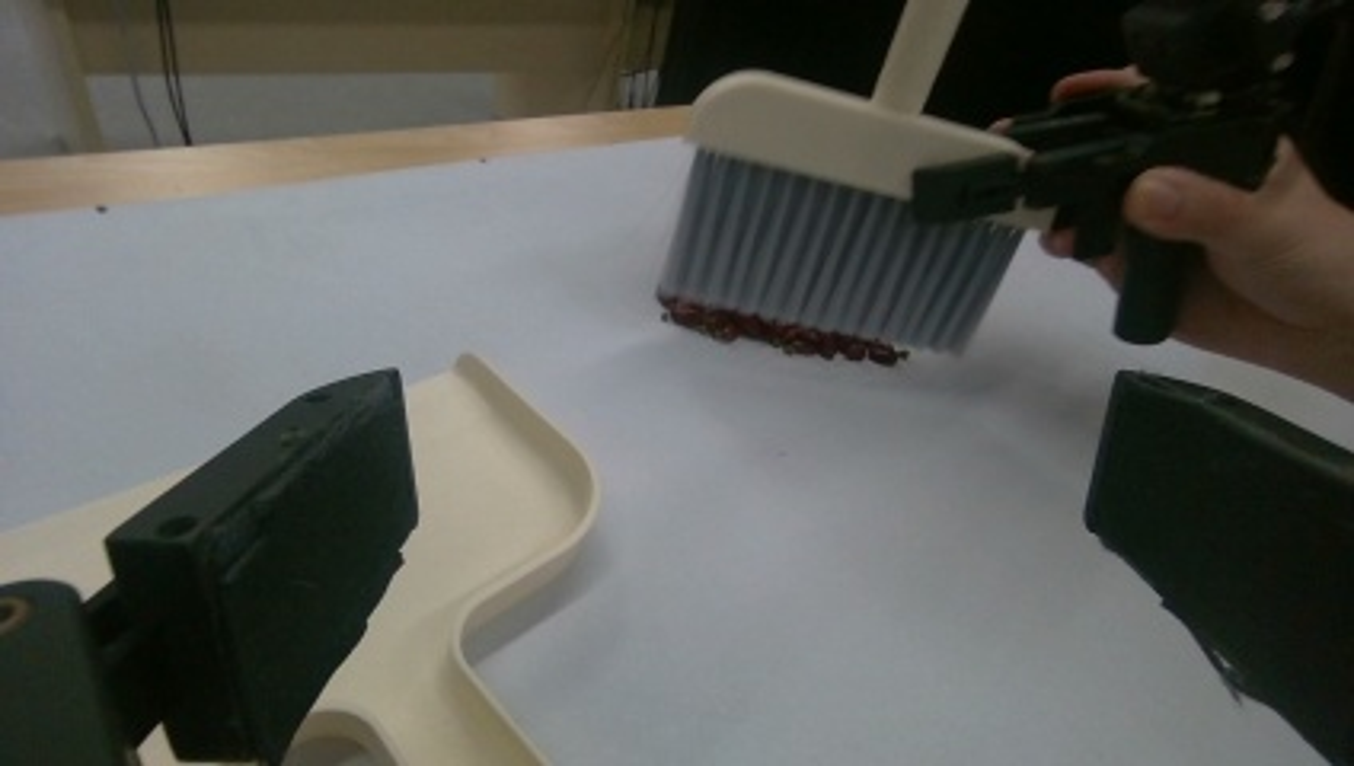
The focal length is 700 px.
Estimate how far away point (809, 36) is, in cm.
121.8
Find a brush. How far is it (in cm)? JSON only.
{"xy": [809, 269], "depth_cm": 30.5}
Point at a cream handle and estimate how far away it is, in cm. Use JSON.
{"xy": [898, 84], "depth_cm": 26.5}
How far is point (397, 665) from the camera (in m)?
0.185
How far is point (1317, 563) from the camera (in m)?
0.064
